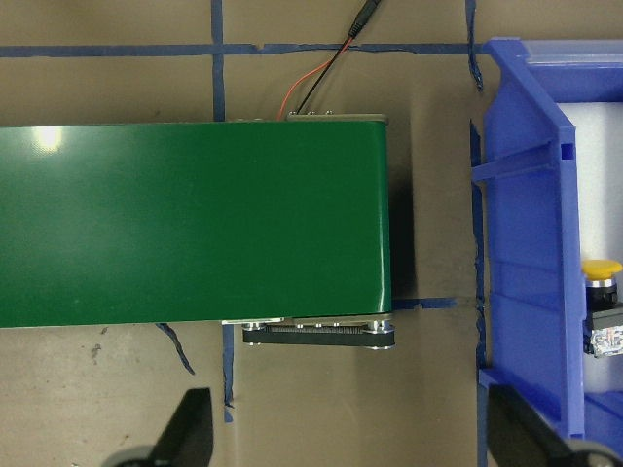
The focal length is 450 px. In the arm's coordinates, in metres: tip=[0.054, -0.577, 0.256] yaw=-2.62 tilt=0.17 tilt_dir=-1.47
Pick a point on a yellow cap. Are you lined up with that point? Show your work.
Yellow cap: at (598, 269)
Going straight down, the gripper lands at: (313, 320)
Offset right in the picture ≈ 0.239 m
Offset up in the picture ≈ 0.033 m
Picture right, in the arm's axes = (cos(yaw), sin(yaw)) = (cos(-2.62), sin(-2.62)) = (-0.867, -0.498)
Picture up, in the arm's axes = (-sin(yaw), cos(yaw)) = (0.498, -0.867)
Move = offset right · picture right + offset up · picture up = 0.239 · (-0.867, -0.498) + 0.033 · (0.498, -0.867) = (-0.191, -0.148) m
Target = tip + move = (0.054, -0.577) + (-0.191, -0.148) = (-0.137, -0.725) m
Length of the move = √((-0.191)² + (-0.148)²) = 0.242 m
Lined up (within 0.02 m)? 0.242 ≥ 0.02, so no
